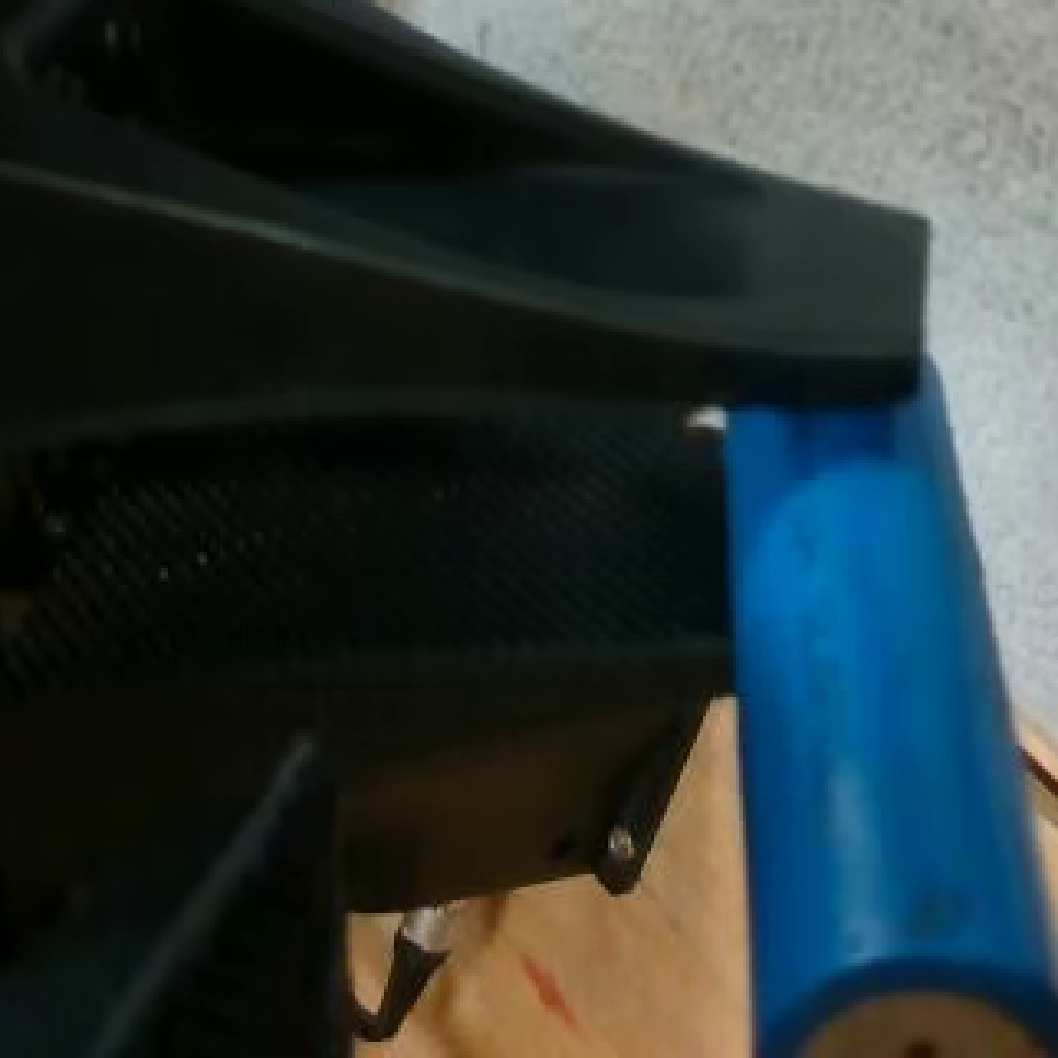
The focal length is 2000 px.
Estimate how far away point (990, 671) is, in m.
0.134
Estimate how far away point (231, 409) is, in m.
0.146
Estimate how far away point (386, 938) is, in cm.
54.8
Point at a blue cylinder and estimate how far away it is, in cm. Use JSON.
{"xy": [892, 862], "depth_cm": 11.7}
